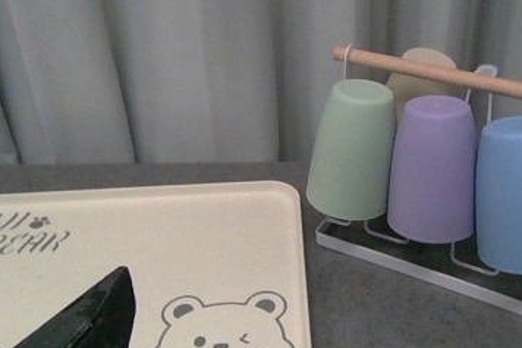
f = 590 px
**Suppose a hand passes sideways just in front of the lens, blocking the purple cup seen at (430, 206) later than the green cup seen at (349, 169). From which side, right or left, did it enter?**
Left.

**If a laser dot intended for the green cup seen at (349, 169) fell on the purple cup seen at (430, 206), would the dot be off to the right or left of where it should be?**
Right.

